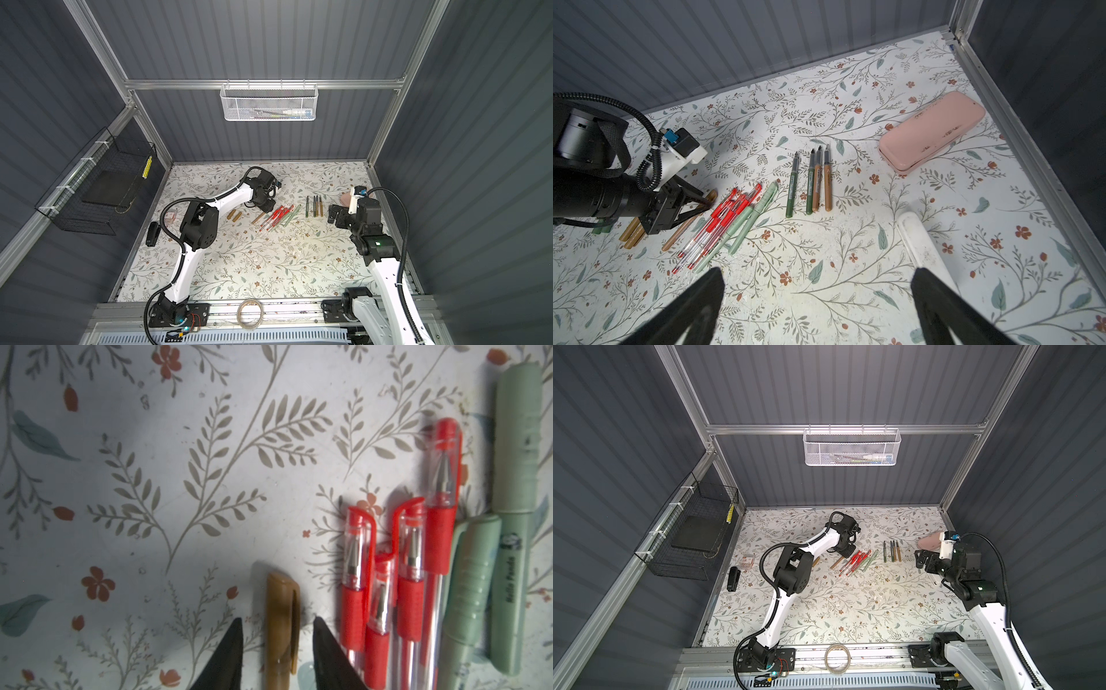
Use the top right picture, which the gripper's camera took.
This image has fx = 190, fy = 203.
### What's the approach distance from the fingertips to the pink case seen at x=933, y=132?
approx. 24.1 centimeters

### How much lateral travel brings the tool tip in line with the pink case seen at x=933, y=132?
17.8 centimeters right

